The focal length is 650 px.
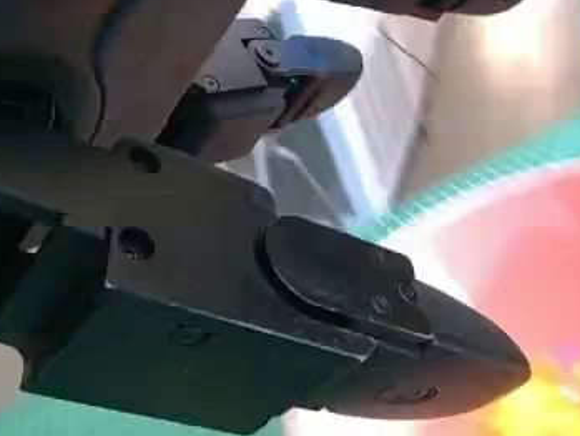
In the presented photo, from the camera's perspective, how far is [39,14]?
5.8 cm

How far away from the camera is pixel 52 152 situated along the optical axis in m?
0.065

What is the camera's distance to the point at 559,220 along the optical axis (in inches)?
10.82

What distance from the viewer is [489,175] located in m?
0.455

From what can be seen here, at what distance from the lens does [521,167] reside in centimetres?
45.1

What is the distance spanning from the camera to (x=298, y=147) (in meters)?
1.431

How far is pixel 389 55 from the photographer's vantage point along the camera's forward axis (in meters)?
1.584

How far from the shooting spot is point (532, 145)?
47.1 centimetres
